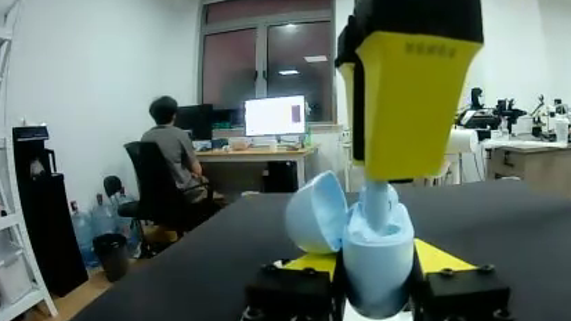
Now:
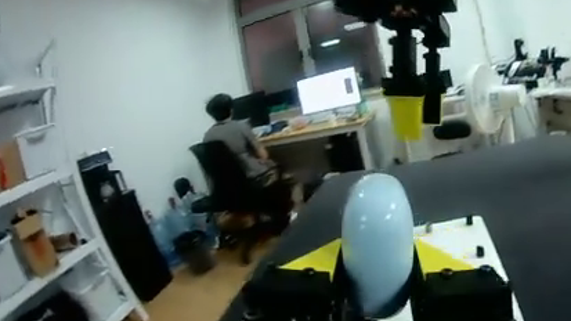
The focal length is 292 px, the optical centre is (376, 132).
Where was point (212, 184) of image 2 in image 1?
[141, 189]
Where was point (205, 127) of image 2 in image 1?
[144, 129]
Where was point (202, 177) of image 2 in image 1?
[134, 180]
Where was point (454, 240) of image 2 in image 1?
hidden
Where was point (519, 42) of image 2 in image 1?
[476, 91]
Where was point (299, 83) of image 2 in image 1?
[248, 104]
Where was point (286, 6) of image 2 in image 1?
[252, 22]
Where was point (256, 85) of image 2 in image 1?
[205, 97]
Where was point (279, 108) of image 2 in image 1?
[223, 126]
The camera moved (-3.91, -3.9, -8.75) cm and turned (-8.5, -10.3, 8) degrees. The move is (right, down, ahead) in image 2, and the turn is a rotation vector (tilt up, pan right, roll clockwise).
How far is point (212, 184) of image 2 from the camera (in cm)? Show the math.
In image 1: (141, 189)
Lens distortion: too large to triangulate
Estimated depth ≈ 168.6 cm
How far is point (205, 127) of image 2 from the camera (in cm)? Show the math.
In image 1: (144, 129)
Lens distortion: too large to triangulate
Estimated depth ≈ 247.7 cm
